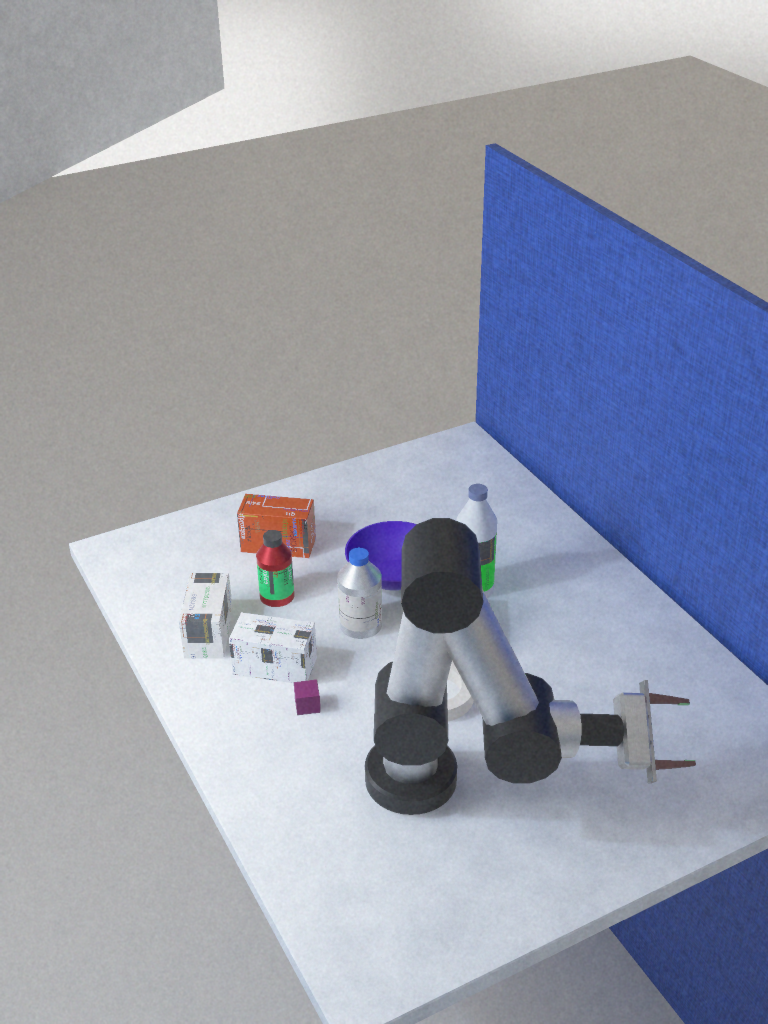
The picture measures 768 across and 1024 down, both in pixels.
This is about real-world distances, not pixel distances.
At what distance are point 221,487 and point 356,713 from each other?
7.150ft

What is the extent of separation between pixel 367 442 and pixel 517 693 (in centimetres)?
262.4

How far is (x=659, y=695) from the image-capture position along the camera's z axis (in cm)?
170.5

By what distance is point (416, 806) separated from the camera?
1.707 metres

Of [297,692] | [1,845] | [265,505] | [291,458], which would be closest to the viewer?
[297,692]

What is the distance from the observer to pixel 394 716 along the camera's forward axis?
63.91 inches

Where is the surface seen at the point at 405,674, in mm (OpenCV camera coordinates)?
(27, 206, 1610)

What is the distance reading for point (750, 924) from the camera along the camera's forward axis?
2168 mm

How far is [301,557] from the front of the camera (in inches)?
85.67

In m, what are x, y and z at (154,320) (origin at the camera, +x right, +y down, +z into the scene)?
(-0.880, -0.734, 4.876)

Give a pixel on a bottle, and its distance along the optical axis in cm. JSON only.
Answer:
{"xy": [360, 596], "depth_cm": 195.7}

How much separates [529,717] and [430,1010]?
1.209 ft

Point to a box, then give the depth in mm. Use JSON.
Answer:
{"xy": [273, 648], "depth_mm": 1894}

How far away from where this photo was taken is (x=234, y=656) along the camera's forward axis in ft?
6.305

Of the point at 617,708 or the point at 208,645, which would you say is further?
the point at 208,645

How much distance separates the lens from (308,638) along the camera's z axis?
6.240 feet

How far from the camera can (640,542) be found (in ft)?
6.993

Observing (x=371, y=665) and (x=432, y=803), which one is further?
(x=371, y=665)

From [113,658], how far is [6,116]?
334.7 cm
